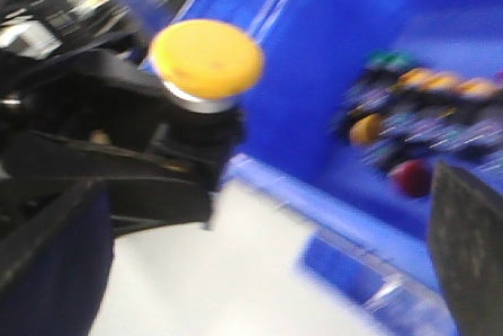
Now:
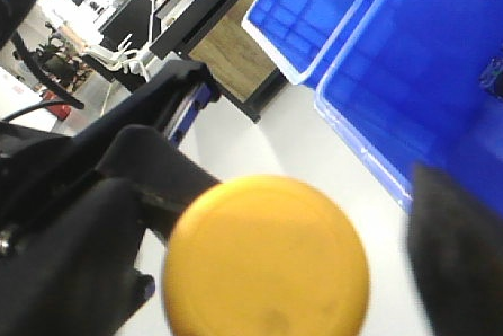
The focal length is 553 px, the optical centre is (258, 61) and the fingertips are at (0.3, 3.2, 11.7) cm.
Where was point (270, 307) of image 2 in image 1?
[214, 60]
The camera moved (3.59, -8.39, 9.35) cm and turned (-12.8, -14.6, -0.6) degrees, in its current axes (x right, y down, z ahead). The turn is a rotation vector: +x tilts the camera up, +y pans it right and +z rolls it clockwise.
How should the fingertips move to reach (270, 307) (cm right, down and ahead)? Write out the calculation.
In image 1: (214, 60)
Lens distortion: small
Corrected for the turn = (214, 60) rotated by (12.8, 14.6, 0.6) degrees = (358, -67)
Disparity in y = -67 - 307 = -374 px
Pixels from centre = -67 - 61 = -128 px
Depth = (focal length * move down - pixels from centre * move ahead) / disparity = (553 * (-8.39) - (-128) * 9.35) / (-374) = (-4639.67 - (-1196.8)) / (-374) = -3442.87 / (-374) = 9.2 cm
Right of the camera = (x - centre x) * depth / focal length = (270 - 258) * 9.2 / 553 = 0.2 cm
Down from the camera = (y - centre y) * depth / focal length = (307 - 61) * 9.2 / 553 = 4.1 cm
From the fingertips = (right, down, depth) - fingertips = (0.2, 4.1, 9.2) - (0.3, 3.2, 11.7) = (-0.1, 0.9, -2.5) cm
Is that point where the fingertips would close? maybe
